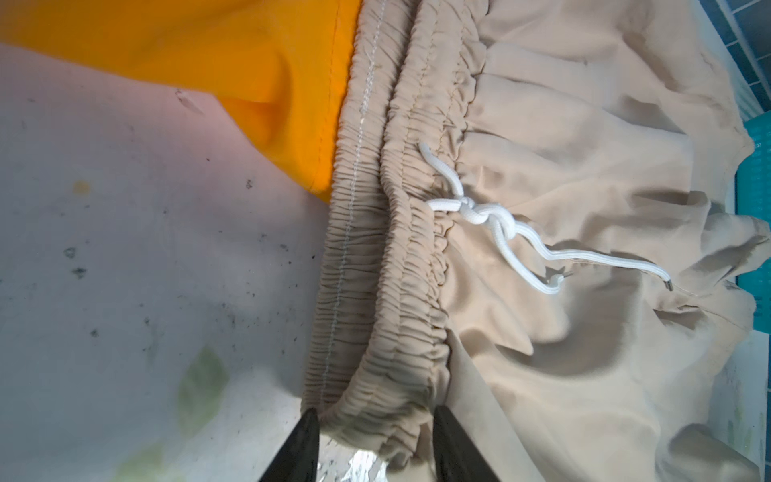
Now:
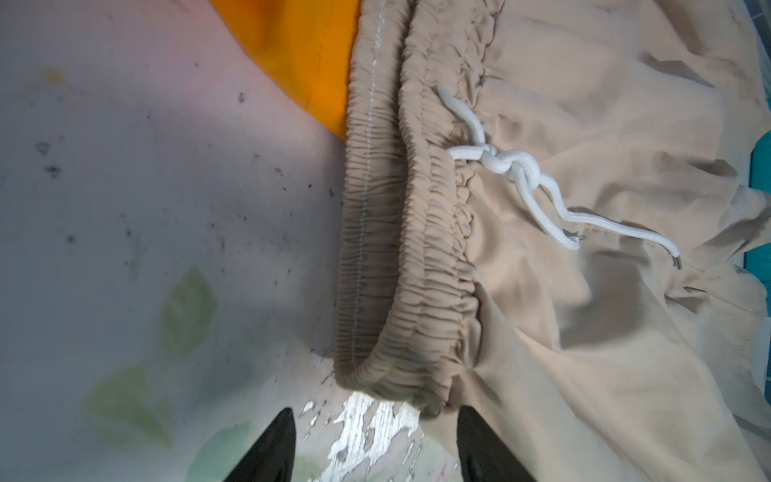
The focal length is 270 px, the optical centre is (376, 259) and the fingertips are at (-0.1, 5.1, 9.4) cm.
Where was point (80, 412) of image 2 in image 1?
out of view
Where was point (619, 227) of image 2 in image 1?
[609, 259]
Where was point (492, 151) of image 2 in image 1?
[470, 204]
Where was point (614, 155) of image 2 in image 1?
[595, 193]
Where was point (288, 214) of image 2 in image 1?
[293, 286]
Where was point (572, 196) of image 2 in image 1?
[557, 233]
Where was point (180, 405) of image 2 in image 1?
[195, 478]
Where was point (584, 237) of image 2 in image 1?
[571, 273]
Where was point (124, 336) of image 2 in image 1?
[143, 417]
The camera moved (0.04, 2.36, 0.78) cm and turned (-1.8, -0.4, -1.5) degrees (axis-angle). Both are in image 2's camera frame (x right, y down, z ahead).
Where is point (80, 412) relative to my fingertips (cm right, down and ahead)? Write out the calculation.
Same point in image 1: out of view, so can't triangulate
Depth ≈ 8.5 cm
Right of the camera ≈ -9.4 cm
Down from the camera ≈ 4.5 cm
From the fingertips = (right, down, depth) - fingertips = (-9.4, 4.5, 8.5) - (-0.1, 5.1, 9.4) = (-9.3, -0.6, -0.9) cm
Between the fingers? no
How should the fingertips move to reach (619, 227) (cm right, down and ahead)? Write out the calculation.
Same point in image 1: (609, 259)
Lens distortion: small, but non-square pixels can throw off triangulation
Depth ≈ 18.9 cm
Right of the camera ≈ 17.1 cm
Down from the camera ≈ -2.1 cm
From the fingertips = (right, down, depth) - fingertips = (17.1, -2.1, 18.9) - (-0.1, 5.1, 9.4) = (17.2, -7.2, 9.5) cm
Between the fingers? no
